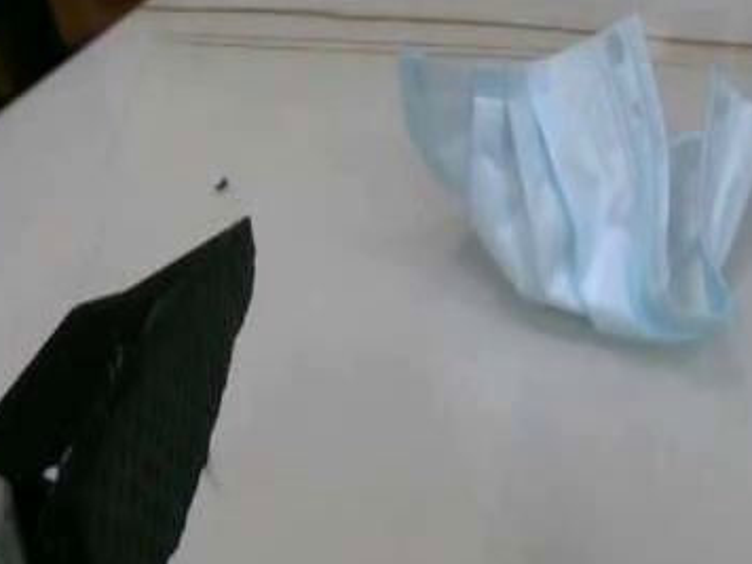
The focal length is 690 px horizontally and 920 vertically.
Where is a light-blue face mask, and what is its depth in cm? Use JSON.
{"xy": [607, 220], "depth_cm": 22.5}
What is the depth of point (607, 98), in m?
0.23
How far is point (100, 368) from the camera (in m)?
0.08
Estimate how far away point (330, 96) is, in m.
0.33
